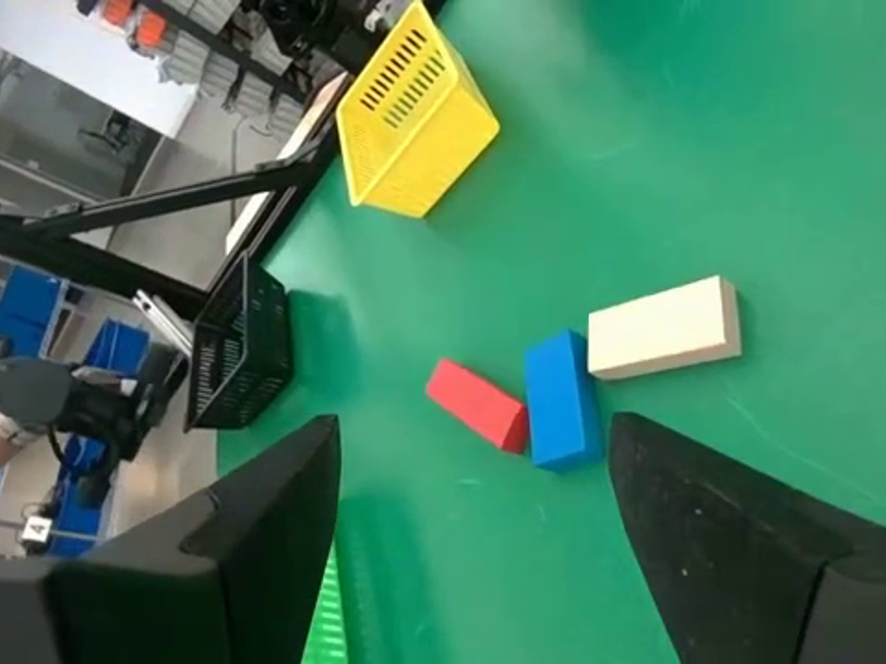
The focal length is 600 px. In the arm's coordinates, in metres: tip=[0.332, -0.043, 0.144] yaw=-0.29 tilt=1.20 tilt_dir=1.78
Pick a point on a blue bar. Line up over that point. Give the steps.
Blue bar: at (558, 401)
Going straight down, the gripper lands at: (817, 566)
Error right in the picture ≈ -0.075 m
Error up in the picture ≈ 0.084 m
Picture right, in the arm's axes = (cos(yaw), sin(yaw)) = (cos(-0.29), sin(-0.29)) = (0.958, -0.286)
Picture up, in the arm's axes = (-sin(yaw), cos(yaw)) = (0.286, 0.958)
Move = error right * picture right + error up * picture up = -0.075 * (0.958, -0.286) + 0.084 * (0.286, 0.958) = (-0.048, 0.102) m
New position = tip + move = (0.332, -0.043) + (-0.048, 0.102) = (0.284, 0.059) m
Distance to move = sqrt((-0.048)^2 + 0.102^2) = 0.113 m
Lined up before moving (within 0.02 m)? 0.113 >= 0.02, so no
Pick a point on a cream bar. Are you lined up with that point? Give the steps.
Cream bar: at (665, 329)
Going straight down, the gripper lands at: (817, 566)
Error right in the picture ≈ -0.018 m
Error up in the picture ≈ 0.094 m
Picture right, in the arm's axes = (cos(yaw), sin(yaw)) = (cos(-0.29), sin(-0.29)) = (0.958, -0.286)
Picture up, in the arm's axes = (-sin(yaw), cos(yaw)) = (0.286, 0.958)
Move = error right * picture right + error up * picture up = -0.018 * (0.958, -0.286) + 0.094 * (0.286, 0.958) = (0.010, 0.095) m
New position = tip + move = (0.332, -0.043) + (0.010, 0.095) = (0.342, 0.052) m
Distance to move = sqrt(0.010^2 + 0.095^2) = 0.096 m
Lined up (within 0.02 m)? 0.096 >= 0.02, so no
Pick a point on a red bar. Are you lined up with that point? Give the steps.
Red bar: at (480, 404)
Going straight down, the gripper lands at: (817, 566)
Error right in the picture ≈ -0.125 m
Error up in the picture ≈ 0.103 m
Picture right, in the arm's axes = (cos(yaw), sin(yaw)) = (cos(-0.29), sin(-0.29)) = (0.958, -0.286)
Picture up, in the arm's axes = (-sin(yaw), cos(yaw)) = (0.286, 0.958)
Move = error right * picture right + error up * picture up = -0.125 * (0.958, -0.286) + 0.103 * (0.286, 0.958) = (-0.090, 0.134) m
New position = tip + move = (0.332, -0.043) + (-0.090, 0.134) = (0.242, 0.091) m
Distance to move = sqrt((-0.090)^2 + 0.134^2) = 0.161 m
Lined up (within 0.02 m)? 0.161 >= 0.02, so no
